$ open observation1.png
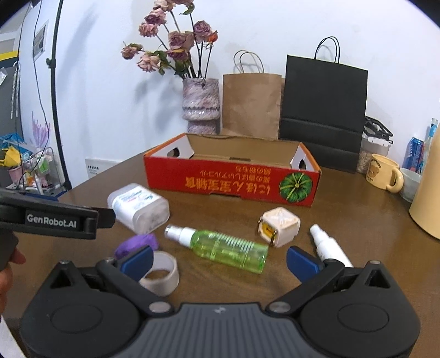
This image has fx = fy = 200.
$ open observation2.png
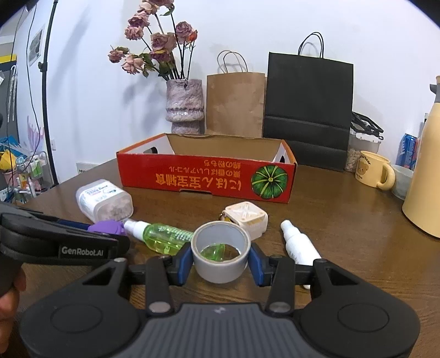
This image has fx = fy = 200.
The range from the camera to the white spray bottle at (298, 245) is 0.200 m.
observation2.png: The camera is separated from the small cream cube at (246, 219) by 0.231 m.
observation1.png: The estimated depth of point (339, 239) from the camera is 0.272 m.
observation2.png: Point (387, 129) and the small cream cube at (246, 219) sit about 0.665 m from each other.
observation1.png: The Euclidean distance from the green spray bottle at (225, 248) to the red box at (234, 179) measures 0.163 m.
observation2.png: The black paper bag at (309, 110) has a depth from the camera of 0.495 m.
